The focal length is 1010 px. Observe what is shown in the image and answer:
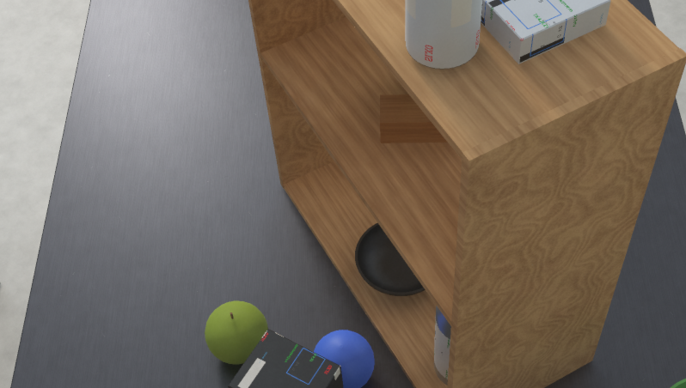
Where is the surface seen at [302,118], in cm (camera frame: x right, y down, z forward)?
(-4.8, -8.9, 117.5)

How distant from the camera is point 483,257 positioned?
782 mm

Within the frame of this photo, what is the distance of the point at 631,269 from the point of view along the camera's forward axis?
3.804 feet

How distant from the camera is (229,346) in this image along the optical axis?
3.510 ft

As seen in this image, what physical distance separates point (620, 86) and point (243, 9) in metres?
0.849

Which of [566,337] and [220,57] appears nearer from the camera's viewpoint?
[566,337]

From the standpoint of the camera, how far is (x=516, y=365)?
0.987m

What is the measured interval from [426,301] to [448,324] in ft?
0.528

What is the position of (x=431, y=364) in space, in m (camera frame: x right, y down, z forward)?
(0.096, 0.186, 1.092)

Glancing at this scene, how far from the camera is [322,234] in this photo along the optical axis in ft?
3.943

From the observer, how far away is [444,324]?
0.983 meters

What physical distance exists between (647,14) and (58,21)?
75.01 inches

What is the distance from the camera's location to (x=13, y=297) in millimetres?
2304

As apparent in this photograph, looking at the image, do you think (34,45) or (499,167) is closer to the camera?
(499,167)

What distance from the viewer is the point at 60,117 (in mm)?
2626

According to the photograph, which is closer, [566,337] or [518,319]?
[518,319]

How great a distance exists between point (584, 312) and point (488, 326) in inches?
5.57

